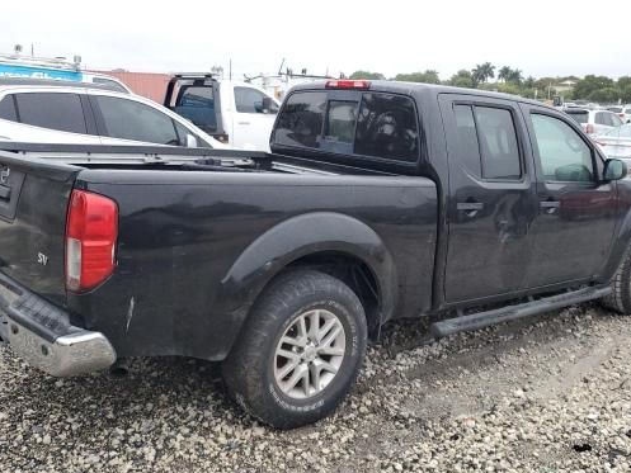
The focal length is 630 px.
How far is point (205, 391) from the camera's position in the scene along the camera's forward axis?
11.9ft

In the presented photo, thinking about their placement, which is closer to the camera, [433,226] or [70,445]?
[70,445]

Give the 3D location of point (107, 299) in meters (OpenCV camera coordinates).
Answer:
(-0.85, 0.26, 2.61)

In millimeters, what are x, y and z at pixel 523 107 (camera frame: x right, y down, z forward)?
(1448, -900, 4329)

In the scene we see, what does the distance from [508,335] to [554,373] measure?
0.64m

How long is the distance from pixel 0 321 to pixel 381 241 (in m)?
1.93

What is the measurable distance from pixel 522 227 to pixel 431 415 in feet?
4.60

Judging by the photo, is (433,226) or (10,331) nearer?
(10,331)

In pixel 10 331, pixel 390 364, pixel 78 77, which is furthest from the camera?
pixel 78 77

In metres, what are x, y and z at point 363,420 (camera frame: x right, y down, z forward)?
(0.26, 1.01, 3.44)

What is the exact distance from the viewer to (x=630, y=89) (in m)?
78.3

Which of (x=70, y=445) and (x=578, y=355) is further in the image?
(x=578, y=355)

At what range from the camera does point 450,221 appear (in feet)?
12.1

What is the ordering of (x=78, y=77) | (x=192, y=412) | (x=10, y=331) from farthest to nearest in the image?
1. (x=78, y=77)
2. (x=192, y=412)
3. (x=10, y=331)

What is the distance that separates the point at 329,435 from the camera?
10.7ft

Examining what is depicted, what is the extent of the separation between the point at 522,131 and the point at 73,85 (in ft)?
14.8

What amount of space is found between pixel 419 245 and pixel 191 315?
1.42 m

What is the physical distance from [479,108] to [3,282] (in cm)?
294

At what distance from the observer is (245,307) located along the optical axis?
9.69 ft

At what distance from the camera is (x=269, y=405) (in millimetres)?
3111

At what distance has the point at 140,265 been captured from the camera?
2646mm

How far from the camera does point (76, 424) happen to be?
324 cm

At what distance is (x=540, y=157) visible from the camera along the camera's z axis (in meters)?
4.29
